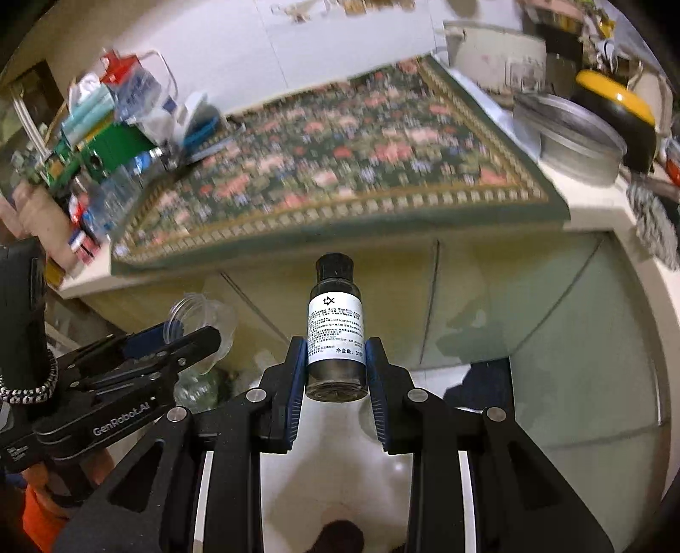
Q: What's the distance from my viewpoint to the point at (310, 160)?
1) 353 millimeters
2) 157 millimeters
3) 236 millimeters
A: 1
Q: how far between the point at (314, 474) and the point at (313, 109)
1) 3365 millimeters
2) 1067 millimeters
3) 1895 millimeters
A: 2
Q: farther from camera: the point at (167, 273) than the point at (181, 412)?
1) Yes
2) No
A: 1
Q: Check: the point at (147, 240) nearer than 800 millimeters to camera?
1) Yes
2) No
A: 1
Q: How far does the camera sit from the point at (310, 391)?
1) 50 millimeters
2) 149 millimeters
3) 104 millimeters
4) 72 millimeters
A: 3
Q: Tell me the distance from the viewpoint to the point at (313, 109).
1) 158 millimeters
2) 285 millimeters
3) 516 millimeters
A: 3
